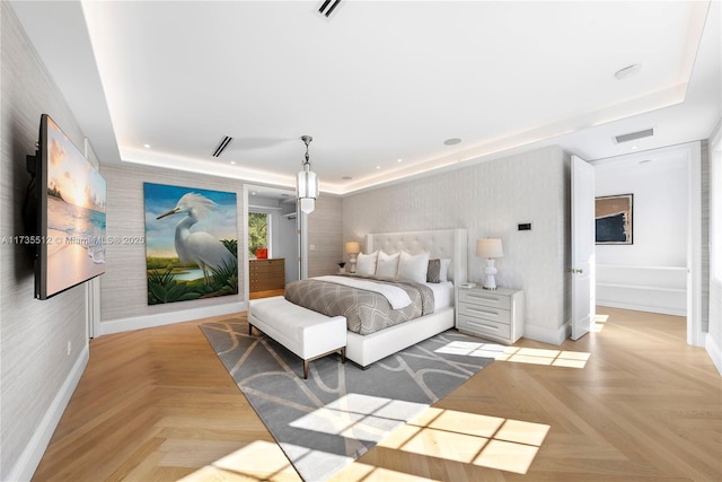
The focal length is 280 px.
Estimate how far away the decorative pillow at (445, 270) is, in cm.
433.2
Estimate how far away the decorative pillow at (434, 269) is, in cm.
423.0
